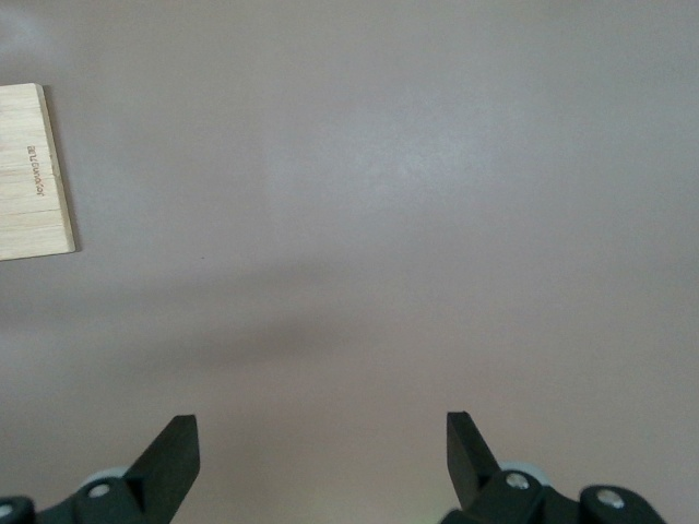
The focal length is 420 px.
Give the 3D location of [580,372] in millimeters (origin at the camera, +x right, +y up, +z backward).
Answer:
(364, -174, -668)

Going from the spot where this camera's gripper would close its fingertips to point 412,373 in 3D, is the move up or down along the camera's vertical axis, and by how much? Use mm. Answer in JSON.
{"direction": "down", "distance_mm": 113}

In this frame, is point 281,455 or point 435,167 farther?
point 281,455

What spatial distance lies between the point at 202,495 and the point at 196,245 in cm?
41.1

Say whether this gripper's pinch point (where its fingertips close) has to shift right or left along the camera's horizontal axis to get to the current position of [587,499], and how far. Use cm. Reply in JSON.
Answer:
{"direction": "right", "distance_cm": 6.5}

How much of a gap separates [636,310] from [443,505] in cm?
44.2

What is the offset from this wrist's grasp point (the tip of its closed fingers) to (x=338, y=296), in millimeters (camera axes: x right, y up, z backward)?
(-10, 10, -480)

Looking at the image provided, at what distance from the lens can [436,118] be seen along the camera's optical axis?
23.96 inches

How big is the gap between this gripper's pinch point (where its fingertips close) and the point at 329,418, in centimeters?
54.1

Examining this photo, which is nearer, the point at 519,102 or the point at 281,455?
the point at 519,102

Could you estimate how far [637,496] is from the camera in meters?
0.10

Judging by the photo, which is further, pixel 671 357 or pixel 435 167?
pixel 671 357

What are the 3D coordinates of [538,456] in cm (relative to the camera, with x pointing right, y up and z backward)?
(30.7, -31.7, -68.7)

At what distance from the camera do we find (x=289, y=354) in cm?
65.5

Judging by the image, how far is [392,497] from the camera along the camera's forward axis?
2.273 ft

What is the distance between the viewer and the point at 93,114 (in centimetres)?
59.8

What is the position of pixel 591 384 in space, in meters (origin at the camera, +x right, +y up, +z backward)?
(0.384, -0.194, -0.671)

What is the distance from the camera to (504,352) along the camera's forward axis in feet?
2.17

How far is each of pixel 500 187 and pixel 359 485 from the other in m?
0.52

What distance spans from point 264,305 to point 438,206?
0.30 meters

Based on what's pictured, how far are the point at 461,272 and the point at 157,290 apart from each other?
0.46 meters

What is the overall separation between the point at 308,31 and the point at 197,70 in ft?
0.55

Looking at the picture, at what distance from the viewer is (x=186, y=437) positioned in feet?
0.47

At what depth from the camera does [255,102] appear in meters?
0.60

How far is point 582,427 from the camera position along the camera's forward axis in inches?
26.83
